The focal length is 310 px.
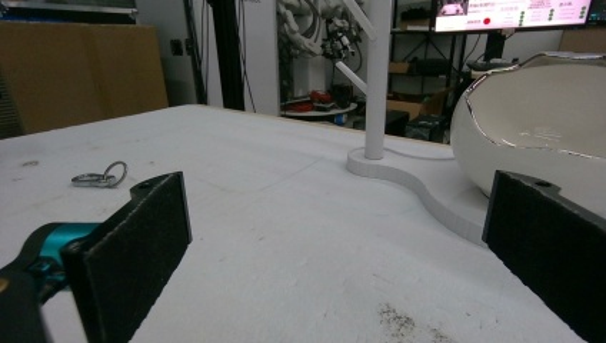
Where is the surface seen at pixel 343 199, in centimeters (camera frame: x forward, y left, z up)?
(27.9, -3.7, -2.5)

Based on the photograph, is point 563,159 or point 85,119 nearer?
point 563,159

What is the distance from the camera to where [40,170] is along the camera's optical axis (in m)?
0.366

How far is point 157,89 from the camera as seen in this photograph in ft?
6.483

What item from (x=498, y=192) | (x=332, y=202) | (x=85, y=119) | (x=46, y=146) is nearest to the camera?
(x=498, y=192)

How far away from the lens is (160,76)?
1.969 metres

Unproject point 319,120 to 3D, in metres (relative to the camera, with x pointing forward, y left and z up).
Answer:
(2.954, -0.158, 0.477)

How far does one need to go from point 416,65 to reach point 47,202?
2898 mm

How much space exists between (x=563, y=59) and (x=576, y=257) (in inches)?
9.50

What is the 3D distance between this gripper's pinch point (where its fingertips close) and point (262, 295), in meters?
0.096

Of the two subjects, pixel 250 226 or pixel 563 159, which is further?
pixel 250 226

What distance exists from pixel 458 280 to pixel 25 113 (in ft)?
6.713

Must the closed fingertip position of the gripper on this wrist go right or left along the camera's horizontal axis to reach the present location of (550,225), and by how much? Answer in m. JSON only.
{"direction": "right", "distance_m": 0.047}

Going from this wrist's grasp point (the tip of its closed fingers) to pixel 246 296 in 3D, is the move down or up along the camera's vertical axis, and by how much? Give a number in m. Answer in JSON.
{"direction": "down", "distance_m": 0.065}

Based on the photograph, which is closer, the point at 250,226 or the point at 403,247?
the point at 403,247

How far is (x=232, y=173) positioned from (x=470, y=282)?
0.245 metres

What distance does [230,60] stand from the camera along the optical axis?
4.598 ft

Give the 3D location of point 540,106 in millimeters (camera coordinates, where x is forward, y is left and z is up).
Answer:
(253, -195, 53)

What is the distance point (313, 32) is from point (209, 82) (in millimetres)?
1611

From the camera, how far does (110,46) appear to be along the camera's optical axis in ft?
5.577

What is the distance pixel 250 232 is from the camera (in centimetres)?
23.4

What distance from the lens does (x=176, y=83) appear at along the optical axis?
7.631ft

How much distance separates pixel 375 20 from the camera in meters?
0.284

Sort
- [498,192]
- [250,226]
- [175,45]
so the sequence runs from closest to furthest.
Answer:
[498,192], [250,226], [175,45]

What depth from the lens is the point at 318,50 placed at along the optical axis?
287.0cm

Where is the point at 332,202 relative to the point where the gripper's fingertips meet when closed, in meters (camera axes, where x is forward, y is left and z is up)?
(0.162, -0.017, -0.021)

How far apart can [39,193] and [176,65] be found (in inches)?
86.78
